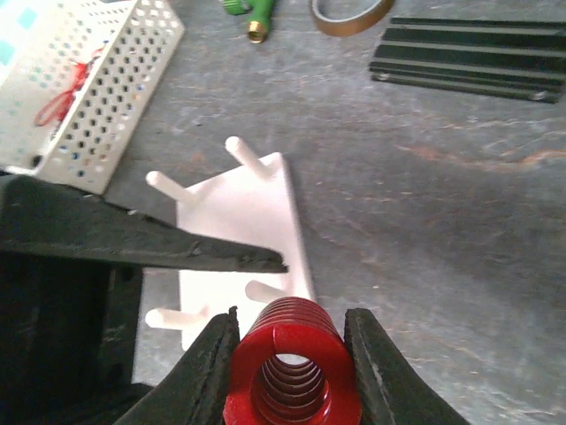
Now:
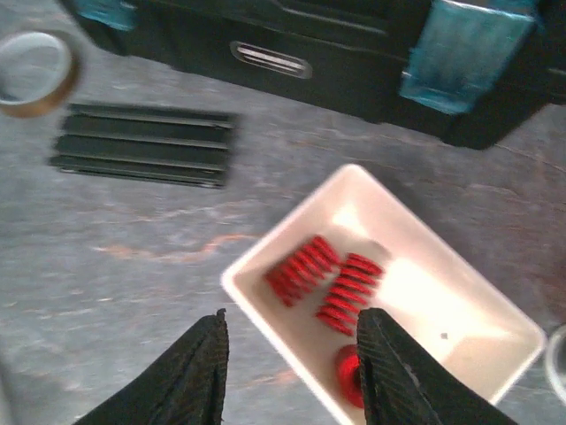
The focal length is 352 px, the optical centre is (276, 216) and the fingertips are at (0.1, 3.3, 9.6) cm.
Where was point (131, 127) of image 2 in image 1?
[453, 38]
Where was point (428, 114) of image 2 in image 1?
out of view
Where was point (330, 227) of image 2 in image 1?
out of view
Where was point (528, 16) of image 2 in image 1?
out of view
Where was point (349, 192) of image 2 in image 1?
out of view
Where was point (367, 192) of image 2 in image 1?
out of view
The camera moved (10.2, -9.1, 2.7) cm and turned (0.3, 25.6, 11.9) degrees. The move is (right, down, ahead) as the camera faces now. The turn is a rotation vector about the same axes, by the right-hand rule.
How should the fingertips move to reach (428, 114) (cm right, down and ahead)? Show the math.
In image 1: out of view, so can't triangulate
Depth by eye: about 26.6 cm
Right of the camera: about 11.7 cm
Down from the camera: about -7.8 cm
From the fingertips = (right, down, depth) - fingertips = (11.7, -7.8, 26.6) - (0.1, 3.3, 9.6) = (11.6, -11.1, 17.0) cm
Would closing now pinch that exact spot? no
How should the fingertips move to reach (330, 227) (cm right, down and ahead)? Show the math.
In image 1: out of view, so can't triangulate
Depth by eye: about 27.7 cm
Right of the camera = (x - centre x) * depth / focal length = (330 - 276) * 27.7 / 352 = 4.2 cm
Down from the camera = (y - centre y) * depth / focal length = (227 - 216) * 27.7 / 352 = 0.9 cm
From the fingertips = (right, down, depth) - fingertips = (4.2, 0.9, 27.7) - (0.1, 3.3, 9.6) = (4.1, -2.4, 18.1) cm
Would closing now pinch that exact spot? no
